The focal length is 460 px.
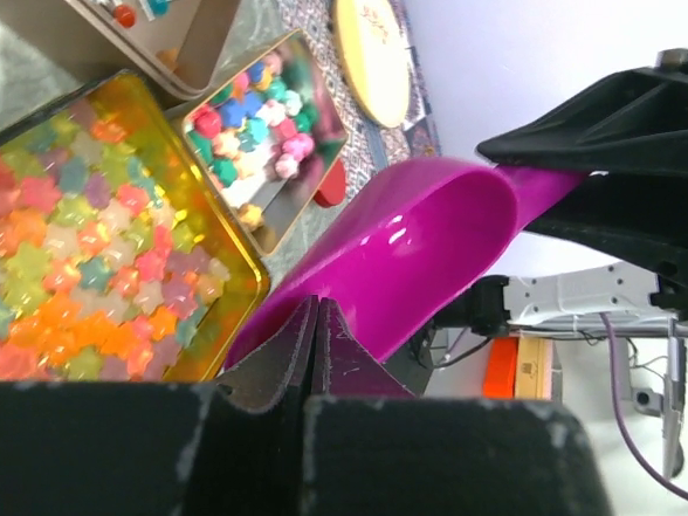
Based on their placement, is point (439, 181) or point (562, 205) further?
point (562, 205)

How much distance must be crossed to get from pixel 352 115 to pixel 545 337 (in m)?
0.67

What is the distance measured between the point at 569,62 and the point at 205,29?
627 millimetres

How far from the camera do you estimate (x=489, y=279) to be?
0.67m

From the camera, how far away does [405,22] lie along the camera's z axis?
0.76 metres

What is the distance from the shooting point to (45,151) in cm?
24.1

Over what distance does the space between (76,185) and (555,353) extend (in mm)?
1042

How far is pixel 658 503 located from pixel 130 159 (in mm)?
1512

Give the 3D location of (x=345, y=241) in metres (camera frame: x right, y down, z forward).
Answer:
(0.001, -0.005, 0.137)

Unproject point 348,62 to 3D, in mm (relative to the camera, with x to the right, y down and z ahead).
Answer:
(5, -238, 553)

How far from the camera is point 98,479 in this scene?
3.0 cm

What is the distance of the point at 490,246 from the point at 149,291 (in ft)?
0.72

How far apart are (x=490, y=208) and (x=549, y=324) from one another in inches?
33.19

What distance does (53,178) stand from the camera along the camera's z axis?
0.24 metres

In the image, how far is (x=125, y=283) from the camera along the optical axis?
0.28m

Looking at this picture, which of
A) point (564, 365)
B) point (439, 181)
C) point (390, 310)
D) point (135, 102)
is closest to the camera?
point (439, 181)

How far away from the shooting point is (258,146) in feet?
1.31

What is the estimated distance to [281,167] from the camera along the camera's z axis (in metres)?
0.42

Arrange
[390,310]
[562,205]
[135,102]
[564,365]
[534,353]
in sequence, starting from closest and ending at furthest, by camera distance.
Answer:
1. [390,310]
2. [562,205]
3. [135,102]
4. [534,353]
5. [564,365]

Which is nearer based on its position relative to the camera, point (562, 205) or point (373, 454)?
point (373, 454)

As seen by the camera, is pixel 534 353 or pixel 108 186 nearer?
pixel 108 186

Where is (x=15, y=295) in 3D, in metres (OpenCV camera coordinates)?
(-0.167, 0.019, 0.229)

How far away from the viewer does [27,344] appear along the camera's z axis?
23.2cm
